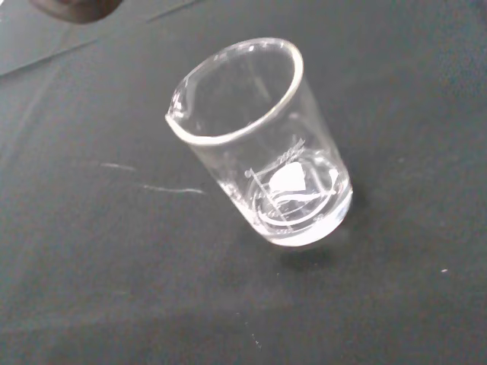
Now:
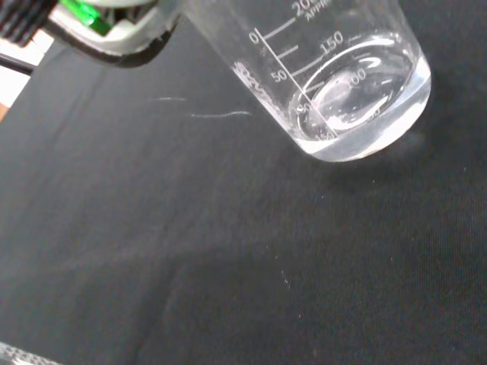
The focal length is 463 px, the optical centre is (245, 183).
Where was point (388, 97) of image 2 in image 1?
[326, 202]
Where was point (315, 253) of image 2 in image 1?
[277, 320]
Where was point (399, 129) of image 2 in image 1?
[332, 226]
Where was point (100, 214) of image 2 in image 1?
[55, 277]
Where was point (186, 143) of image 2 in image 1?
[143, 213]
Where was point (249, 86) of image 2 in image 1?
[230, 195]
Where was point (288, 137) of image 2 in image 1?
[244, 221]
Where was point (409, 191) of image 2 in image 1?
[342, 274]
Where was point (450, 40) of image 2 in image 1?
[361, 158]
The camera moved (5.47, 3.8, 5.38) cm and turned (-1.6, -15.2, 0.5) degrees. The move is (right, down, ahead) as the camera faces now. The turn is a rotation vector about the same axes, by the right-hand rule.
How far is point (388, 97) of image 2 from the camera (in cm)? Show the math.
Match in image 1: (326, 202)
Lens distortion: small
Corrected for the turn = (326, 202) rotated by (1.6, 15.2, -0.5) degrees = (462, 189)
Parallax in y = 189 - 97 = 92 px
Pixels from centre = 189 - 183 = 6 px
Depth = (focal length * move down - pixels from centre * move ahead) / parallax = (463 * 3.8 - 6 * 5.38) / 92 = (1759.4 - 32.28) / 92 = 1727.12 / 92 = 18.8 cm
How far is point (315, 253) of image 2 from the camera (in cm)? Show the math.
Match in image 1: (277, 320)
Lens distortion: small
Corrected for the turn = (277, 320) rotated by (1.6, 15.2, -0.5) degrees = (406, 312)
Parallax in x = 406 - 315 = 91 px
Pixels from centre = 406 - 245 = 161 px
Depth = (focal length * move right - pixels from centre * move ahead) / parallax = (463 * 5.47 - 161 * 5.38) / 91 = (2532.61 - 866.18) / 91 = 1666.43 / 91 = 18.3 cm
